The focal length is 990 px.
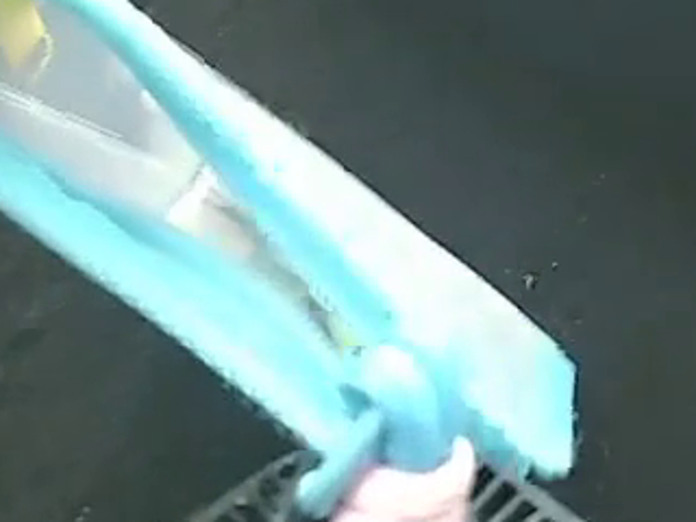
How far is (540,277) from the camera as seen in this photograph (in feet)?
1.094

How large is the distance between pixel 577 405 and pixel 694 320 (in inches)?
2.32

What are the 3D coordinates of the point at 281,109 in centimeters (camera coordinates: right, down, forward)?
(-2.3, -5.4, 35.6)

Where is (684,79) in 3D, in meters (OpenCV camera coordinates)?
(0.137, -0.075, 0.397)

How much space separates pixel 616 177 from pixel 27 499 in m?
0.228

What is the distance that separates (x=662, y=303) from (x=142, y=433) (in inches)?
7.03

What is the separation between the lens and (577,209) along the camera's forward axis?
0.352m

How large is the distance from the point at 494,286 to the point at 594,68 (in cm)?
11.7

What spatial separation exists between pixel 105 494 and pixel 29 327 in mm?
57

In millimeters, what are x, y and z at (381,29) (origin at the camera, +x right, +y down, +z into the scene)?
(13, -90, 386)

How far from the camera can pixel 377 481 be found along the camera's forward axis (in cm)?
12.1

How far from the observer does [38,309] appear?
0.988 ft

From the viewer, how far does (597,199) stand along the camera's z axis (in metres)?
0.356

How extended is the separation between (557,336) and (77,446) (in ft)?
0.502

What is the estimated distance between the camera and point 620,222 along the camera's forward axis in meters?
0.352

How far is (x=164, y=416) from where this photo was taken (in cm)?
28.9

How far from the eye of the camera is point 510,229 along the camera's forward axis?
1.124 feet

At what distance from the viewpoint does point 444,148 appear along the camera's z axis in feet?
1.174
